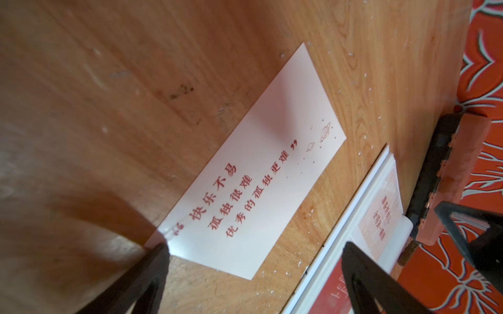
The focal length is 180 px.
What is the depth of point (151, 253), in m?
0.084
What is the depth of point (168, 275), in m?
0.099
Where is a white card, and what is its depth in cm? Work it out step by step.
Pixel: (289, 133)
Opposite edges: (197, 262), (326, 96)
Size in the image = √((326 − 197)² + (262 − 96)²) = 210 px
Actual size ≈ 14.1 cm
Distance from the camera = focal length × actual size / size in the image = 180 × 14.1 / 210 = 12.1 cm
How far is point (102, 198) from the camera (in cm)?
7.3
